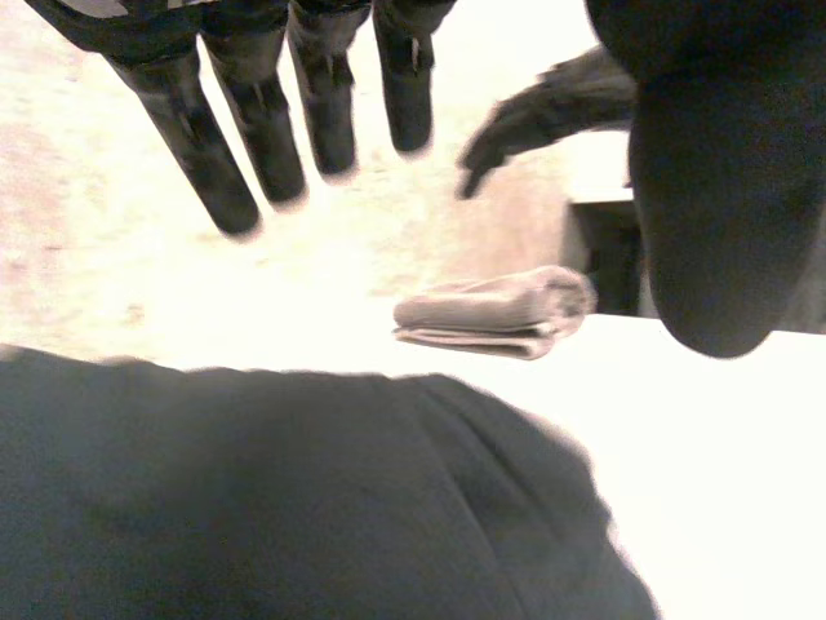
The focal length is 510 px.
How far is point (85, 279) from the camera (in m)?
0.616
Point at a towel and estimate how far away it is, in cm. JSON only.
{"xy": [514, 315], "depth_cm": 57.7}
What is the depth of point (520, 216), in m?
1.460
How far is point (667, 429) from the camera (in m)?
0.385
